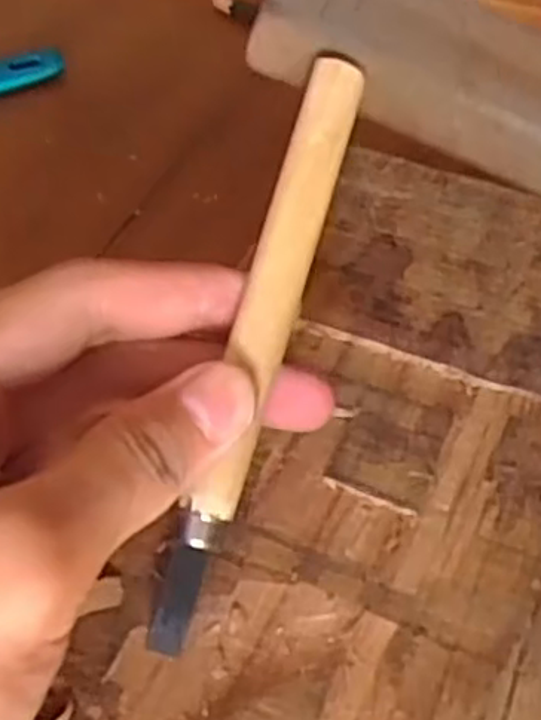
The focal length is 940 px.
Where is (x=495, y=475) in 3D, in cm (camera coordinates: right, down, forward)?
(5.1, 2.6, 21.2)

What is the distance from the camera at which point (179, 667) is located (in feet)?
0.622

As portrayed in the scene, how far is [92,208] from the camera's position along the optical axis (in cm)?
33.2

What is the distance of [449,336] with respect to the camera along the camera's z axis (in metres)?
0.237

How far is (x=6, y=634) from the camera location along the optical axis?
0.449 ft

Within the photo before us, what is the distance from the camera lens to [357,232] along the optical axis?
0.861 ft

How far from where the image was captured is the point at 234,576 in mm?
199

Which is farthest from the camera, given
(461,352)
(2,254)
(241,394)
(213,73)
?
(213,73)

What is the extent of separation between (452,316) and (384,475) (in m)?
0.052

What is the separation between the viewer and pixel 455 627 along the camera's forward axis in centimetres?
19.0

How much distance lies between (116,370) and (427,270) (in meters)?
0.096

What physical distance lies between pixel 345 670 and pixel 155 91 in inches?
10.22

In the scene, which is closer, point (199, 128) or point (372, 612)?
point (372, 612)

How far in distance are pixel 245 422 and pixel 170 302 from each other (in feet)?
0.097

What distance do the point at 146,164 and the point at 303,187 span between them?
16.3 cm

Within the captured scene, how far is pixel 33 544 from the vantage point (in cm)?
14.2

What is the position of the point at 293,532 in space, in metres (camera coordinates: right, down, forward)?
(0.005, 0.038, 0.206)

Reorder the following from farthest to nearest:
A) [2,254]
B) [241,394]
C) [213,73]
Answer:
[213,73], [2,254], [241,394]

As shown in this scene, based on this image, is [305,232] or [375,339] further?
[375,339]

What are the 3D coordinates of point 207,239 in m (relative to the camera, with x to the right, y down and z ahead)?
(-0.022, -0.042, 0.326)

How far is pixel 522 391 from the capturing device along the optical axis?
0.227m

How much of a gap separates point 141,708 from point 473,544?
0.076 m

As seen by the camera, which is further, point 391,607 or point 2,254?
point 2,254
